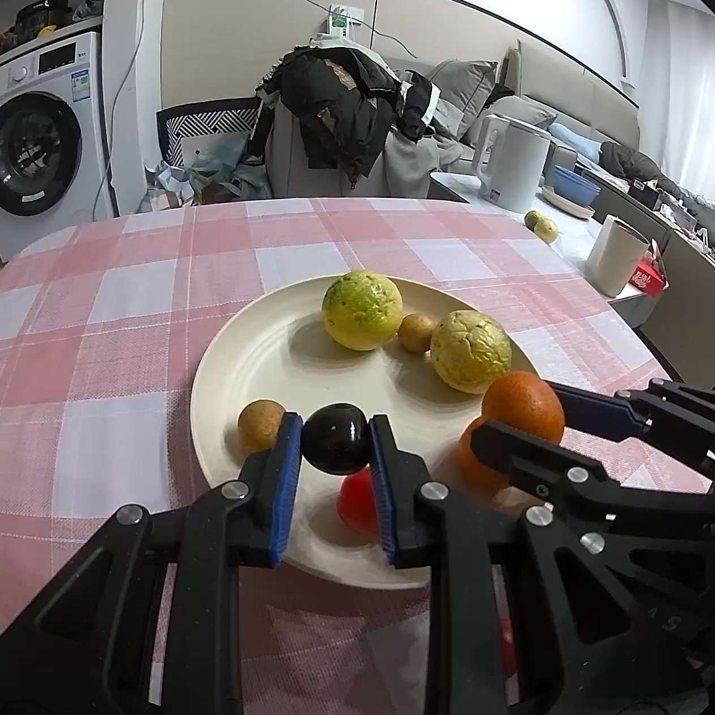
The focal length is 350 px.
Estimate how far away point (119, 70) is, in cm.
74.3
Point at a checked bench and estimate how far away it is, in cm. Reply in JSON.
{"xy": [61, 376], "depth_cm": 18.2}
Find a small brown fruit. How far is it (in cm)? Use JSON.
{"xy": [261, 425], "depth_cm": 14.9}
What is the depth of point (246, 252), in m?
0.305
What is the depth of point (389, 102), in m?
1.013
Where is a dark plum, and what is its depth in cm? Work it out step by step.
Pixel: (335, 439)
Endpoints: (336, 403), (336, 475)
Apparent size = 475 − 403 = 72 px
Actual size ≈ 2.5 cm
Distance = focal length × actual size / apparent size = 350 × 2.5 / 72 = 12.2 cm
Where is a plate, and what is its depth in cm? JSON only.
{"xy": [253, 376], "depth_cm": 19.6}
